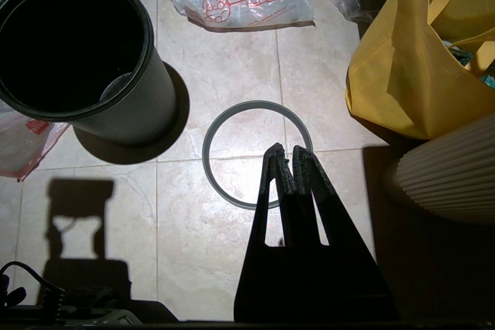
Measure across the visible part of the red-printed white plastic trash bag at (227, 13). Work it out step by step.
Actual size ≈ 33.2 cm
Opposite edges: (181, 13), (313, 13)
Size in the image = 313 − 181 = 132 px
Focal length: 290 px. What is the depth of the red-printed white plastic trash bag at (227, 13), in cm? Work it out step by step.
Distance from the camera = focal length × actual size / size in the image = 290 × 33.2 / 132 = 72.9 cm
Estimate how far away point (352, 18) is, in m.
0.744
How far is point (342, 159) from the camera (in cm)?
69.2
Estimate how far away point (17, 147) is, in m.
0.620
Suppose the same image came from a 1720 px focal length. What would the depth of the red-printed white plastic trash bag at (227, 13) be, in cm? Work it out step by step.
Distance from the camera = focal length × actual size / size in the image = 1720 × 33.2 / 132 = 432.6 cm
